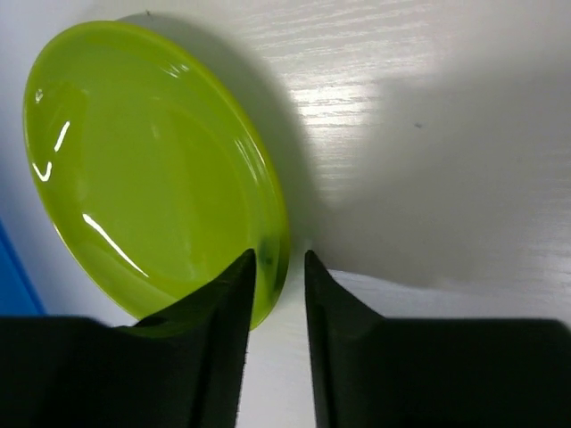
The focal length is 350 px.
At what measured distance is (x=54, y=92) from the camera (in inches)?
6.34

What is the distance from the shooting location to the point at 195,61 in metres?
0.124

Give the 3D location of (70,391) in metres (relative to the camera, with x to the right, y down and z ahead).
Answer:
(-0.021, 0.017, 0.033)

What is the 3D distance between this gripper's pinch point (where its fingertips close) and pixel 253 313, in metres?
0.036

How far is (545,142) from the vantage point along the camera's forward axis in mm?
98

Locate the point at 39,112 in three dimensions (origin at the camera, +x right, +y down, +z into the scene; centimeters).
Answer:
(-12.4, -4.8, 16.9)

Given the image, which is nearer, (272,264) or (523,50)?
(523,50)

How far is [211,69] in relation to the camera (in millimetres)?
134

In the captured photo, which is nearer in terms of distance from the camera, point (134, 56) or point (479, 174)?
point (479, 174)

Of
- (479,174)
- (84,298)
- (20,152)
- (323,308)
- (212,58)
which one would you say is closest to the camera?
(323,308)

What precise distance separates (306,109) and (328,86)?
0.011 m

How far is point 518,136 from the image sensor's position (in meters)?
0.100

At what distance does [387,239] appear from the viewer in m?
0.131

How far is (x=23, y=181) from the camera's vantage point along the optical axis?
0.222m

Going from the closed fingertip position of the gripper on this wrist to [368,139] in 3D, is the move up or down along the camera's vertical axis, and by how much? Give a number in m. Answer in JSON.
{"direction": "up", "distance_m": 0.044}

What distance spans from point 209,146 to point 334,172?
0.052 meters

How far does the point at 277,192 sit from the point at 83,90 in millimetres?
104

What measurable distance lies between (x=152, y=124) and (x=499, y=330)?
150 mm

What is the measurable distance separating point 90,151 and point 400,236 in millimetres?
153

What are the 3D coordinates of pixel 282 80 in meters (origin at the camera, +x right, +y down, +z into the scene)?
(-0.004, -0.046, 0.124)

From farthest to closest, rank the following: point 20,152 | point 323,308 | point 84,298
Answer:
point 84,298 → point 20,152 → point 323,308

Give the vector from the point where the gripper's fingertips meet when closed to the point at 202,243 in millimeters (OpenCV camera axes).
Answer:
(-38, -4, 18)

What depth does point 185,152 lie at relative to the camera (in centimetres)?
14.9

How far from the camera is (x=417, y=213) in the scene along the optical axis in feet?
0.402

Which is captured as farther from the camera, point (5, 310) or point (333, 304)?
point (5, 310)

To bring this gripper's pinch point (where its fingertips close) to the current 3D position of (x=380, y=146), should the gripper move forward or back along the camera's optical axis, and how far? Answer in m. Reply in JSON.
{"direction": "back", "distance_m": 0.031}

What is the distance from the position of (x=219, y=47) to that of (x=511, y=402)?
5.24 inches
